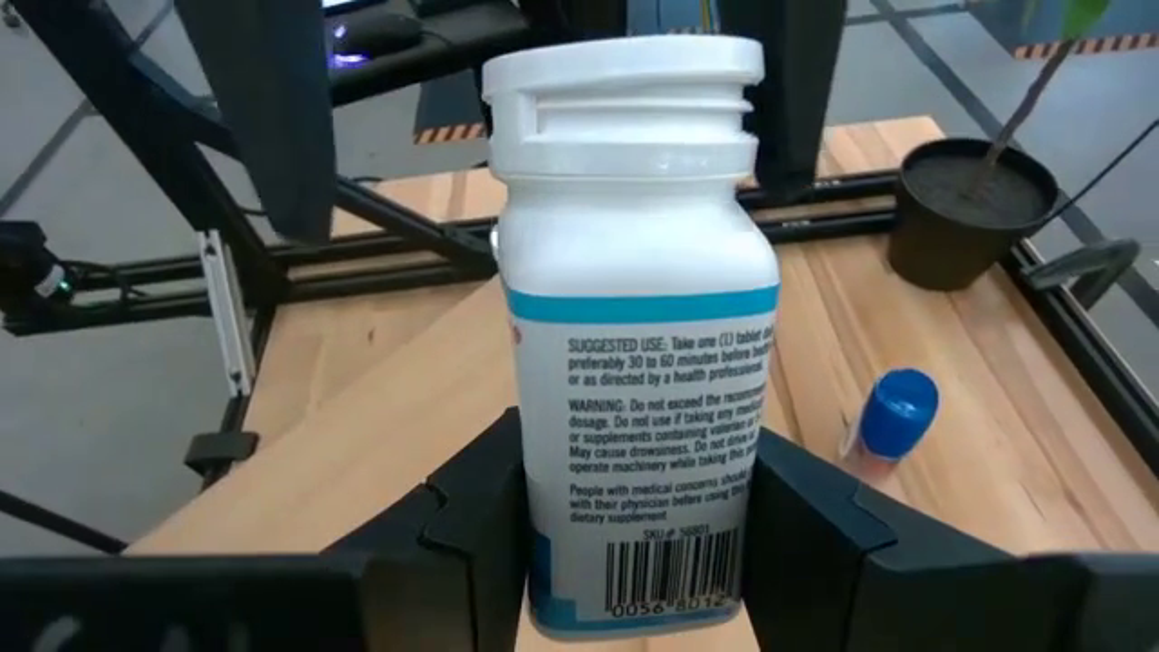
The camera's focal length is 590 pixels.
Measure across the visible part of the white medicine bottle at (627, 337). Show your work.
Actual span ≈ 3.5 cm
Edges: (514, 346), (772, 326)
Apparent span = sqrt((772 - 514)^2 + (346 - 326)^2) = 259 px
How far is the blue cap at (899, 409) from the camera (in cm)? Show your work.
Actual span ≈ 6.2 cm
Edges: (878, 453), (918, 372)
Apparent span = sqrt((918 - 878)^2 + (453 - 372)^2) = 90 px
Depth = focal length * actual span / apparent span = 590 * 6.2 / 90 = 40.6 cm
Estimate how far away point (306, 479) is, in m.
0.439
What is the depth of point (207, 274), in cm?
53.3
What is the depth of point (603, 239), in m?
0.072
